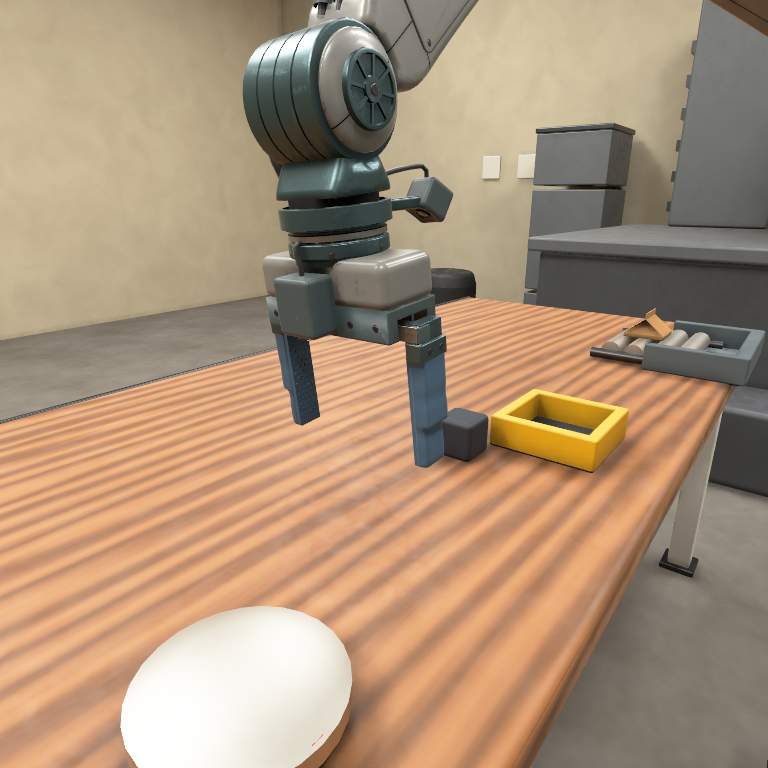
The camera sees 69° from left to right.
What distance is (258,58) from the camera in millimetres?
309

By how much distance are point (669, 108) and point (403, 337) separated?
4.896 m

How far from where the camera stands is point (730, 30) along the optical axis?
138.16 inches

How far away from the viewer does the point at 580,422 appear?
919 millimetres

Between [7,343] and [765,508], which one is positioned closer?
[765,508]

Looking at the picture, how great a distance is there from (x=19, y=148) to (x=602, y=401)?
515.7cm

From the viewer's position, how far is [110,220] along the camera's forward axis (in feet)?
16.984

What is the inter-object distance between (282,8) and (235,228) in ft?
8.051

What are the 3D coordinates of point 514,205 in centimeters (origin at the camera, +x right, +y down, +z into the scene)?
(119.4, -163.3, 514.3)

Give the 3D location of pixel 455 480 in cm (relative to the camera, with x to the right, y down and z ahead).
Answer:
(9.7, 13.0, 76.0)

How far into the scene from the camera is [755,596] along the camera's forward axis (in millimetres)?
1702

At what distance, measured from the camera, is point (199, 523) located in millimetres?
657

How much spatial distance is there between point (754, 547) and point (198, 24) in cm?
621.2

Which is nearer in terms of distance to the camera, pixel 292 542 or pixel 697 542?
pixel 292 542

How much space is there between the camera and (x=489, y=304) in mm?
2004

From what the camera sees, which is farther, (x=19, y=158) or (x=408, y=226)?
(x=408, y=226)

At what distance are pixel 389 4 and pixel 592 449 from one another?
0.613 metres

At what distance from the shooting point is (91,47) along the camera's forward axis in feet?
15.647

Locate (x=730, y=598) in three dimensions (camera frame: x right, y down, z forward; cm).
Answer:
(104.3, 64.6, 169.3)

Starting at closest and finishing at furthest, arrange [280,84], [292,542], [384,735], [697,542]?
[280,84], [384,735], [292,542], [697,542]

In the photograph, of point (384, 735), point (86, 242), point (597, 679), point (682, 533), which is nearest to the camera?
point (384, 735)

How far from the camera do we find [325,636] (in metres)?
0.446

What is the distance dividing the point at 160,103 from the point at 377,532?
587.3cm
